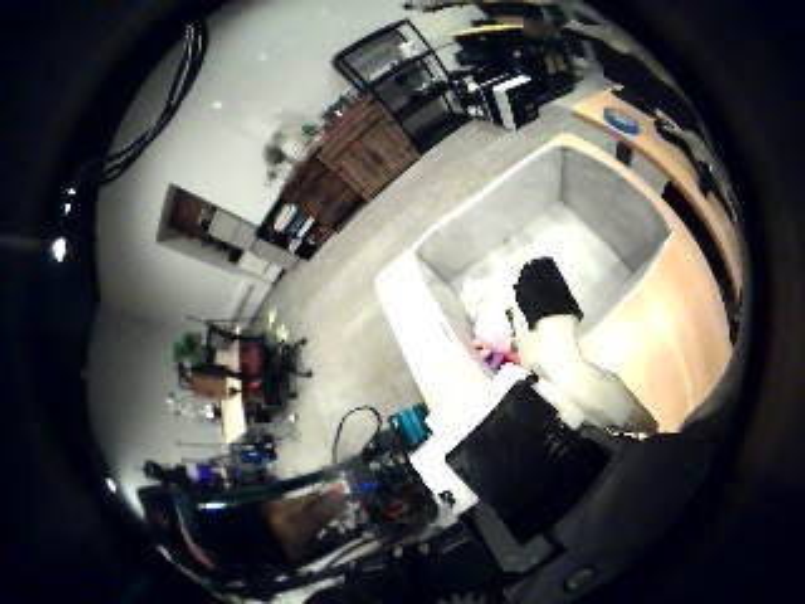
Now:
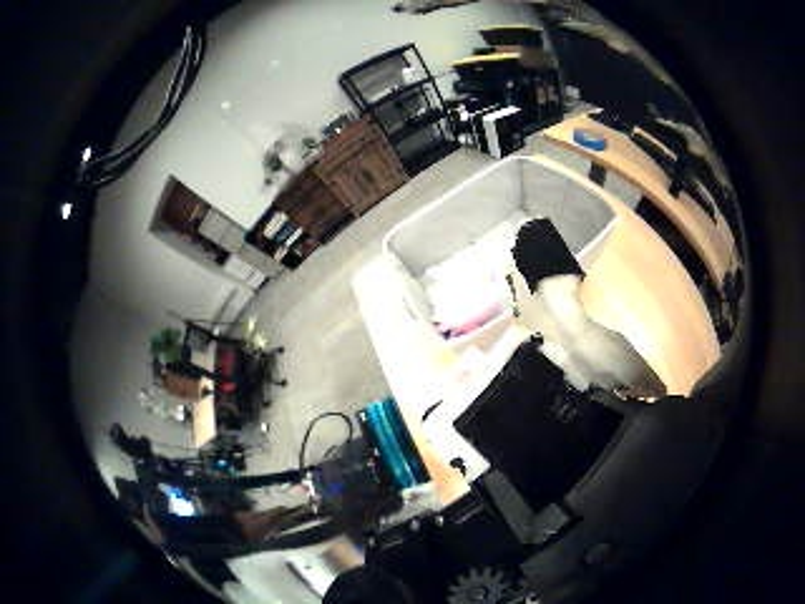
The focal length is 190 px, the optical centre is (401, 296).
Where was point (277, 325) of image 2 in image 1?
[298, 317]
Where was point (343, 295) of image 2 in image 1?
[361, 284]
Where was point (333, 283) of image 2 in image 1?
[350, 271]
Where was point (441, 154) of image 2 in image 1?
[451, 128]
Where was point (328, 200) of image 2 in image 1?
[337, 186]
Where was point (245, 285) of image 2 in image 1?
[261, 279]
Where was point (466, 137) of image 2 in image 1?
[476, 109]
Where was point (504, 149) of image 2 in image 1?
[517, 121]
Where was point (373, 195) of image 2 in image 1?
[383, 176]
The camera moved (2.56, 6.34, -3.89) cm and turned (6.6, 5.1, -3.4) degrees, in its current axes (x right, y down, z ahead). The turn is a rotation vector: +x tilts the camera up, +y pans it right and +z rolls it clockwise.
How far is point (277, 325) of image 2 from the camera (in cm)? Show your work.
Match in image 1: (298, 317)
Lens distortion: too large to triangulate
Depth ~ 207.5 cm
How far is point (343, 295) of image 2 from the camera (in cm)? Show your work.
Match in image 1: (361, 284)
Lens distortion: small
Without the rotation = (361, 284) rotated by (-6.6, -5.1, 3.4) degrees = (343, 303)
Disparity in y = 303 - 295 = 8 px, too small to triangulate
Depth ~ 171.1 cm
